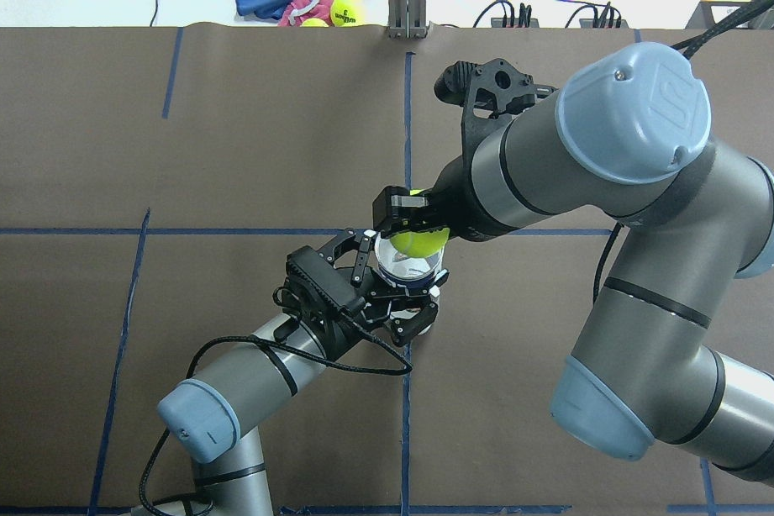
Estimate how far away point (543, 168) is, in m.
0.37
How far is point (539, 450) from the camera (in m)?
0.79
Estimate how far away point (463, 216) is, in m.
0.47
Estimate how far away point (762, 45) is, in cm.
103.0
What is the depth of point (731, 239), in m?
0.38
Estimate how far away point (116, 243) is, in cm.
88.9
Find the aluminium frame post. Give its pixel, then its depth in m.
(407, 20), 0.994 m
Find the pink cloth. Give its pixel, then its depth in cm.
(323, 11), 114.6 cm
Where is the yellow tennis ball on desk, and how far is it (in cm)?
(344, 13), 111.6 cm
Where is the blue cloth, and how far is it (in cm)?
(275, 8), 116.9 cm
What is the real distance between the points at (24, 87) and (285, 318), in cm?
75.7
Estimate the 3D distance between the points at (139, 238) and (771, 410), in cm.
84.5
